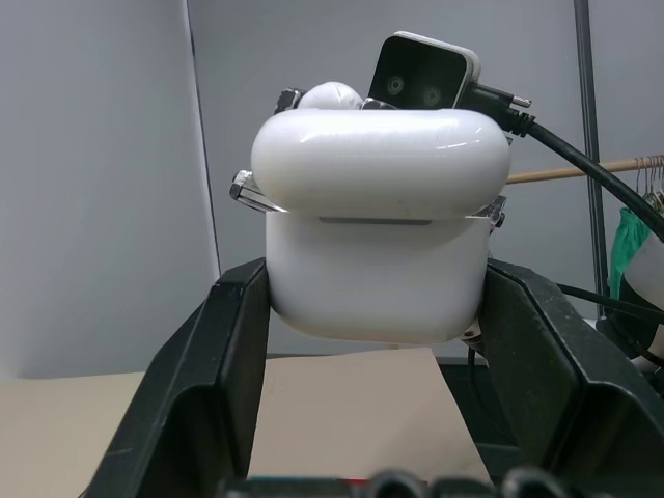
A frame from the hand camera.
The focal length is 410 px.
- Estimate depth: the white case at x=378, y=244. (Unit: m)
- 0.087 metres
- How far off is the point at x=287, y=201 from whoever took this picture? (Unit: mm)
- 78 millimetres
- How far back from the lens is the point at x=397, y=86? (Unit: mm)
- 194 millimetres
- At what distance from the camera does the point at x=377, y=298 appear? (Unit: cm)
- 8.9 centimetres
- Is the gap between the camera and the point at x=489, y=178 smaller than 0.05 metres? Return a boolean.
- false
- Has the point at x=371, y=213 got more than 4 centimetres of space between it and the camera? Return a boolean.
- true
